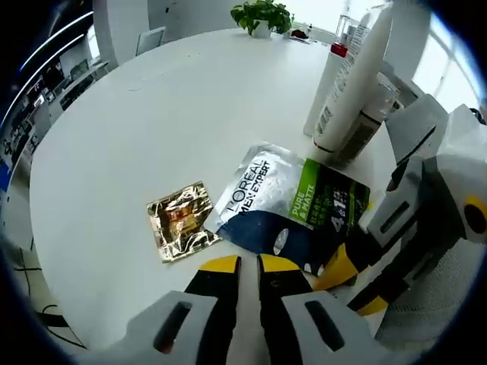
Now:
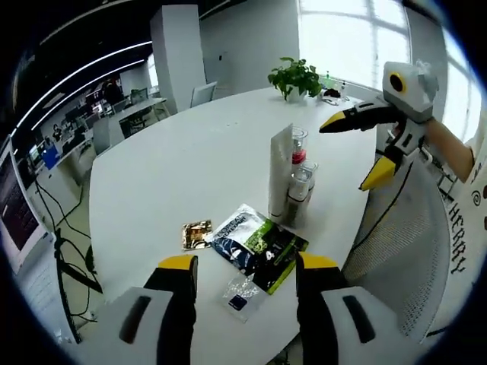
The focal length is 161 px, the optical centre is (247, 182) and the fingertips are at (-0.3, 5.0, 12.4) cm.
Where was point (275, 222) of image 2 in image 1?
[321, 163]
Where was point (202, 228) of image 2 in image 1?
[189, 204]
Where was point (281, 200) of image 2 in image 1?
[350, 123]
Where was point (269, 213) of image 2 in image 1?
[317, 147]
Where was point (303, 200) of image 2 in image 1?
[382, 121]
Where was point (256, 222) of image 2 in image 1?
[291, 168]
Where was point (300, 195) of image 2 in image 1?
[381, 114]
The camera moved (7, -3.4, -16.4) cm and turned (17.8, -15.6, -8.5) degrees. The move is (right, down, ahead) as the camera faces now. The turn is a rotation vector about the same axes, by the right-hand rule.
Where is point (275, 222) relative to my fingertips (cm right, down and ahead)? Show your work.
Match in image 1: (321, 163)
Lens distortion: small
Without the rotation = (321, 163) rotated by (-17.8, 15.6, 8.5) degrees = (385, 232)
Disparity in x = 385 − 275 = 110 px
Pixels from centre = 385 − 247 = 138 px
Depth = (focal length × move right − pixels from centre × move ahead) / disparity = (161 × 7 − 138 × (-16.4)) / 110 = (1127 − (-2263.2)) / 110 = 3390.2 / 110 = 30.8 cm
Right of the camera ≈ 5.5 cm
Down from the camera ≈ 8.0 cm
From the fingertips = (right, down, depth) − fingertips = (5.5, 8.0, 30.8) − (-0.3, 5.0, 12.4) = (5.8, 3.0, 18.4) cm
Would the fingertips close on that exact spot? no
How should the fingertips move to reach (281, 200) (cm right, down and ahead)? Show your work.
Match in image 1: (350, 123)
Lens distortion: too large to triangulate
Estimated depth ≈ 25.6 cm
Right of the camera ≈ 5.5 cm
Down from the camera ≈ 3.0 cm
From the fingertips = (right, down, depth) − fingertips = (5.5, 3.0, 25.6) − (-0.3, 5.0, 12.4) = (5.8, -2.0, 13.2) cm
Would the fingertips close on that exact spot? no
